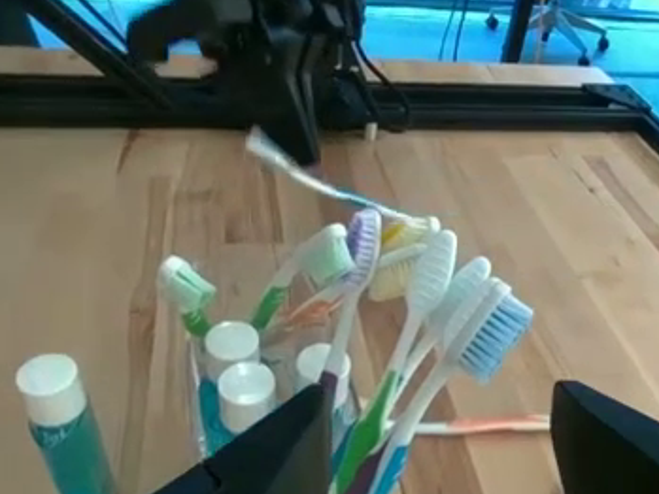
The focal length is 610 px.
The left/right displacement of the holder at (272, 374) relative to the tool tip is 6.0 cm to the left.
The holder at (272, 374) is at a depth of 24.9 cm.
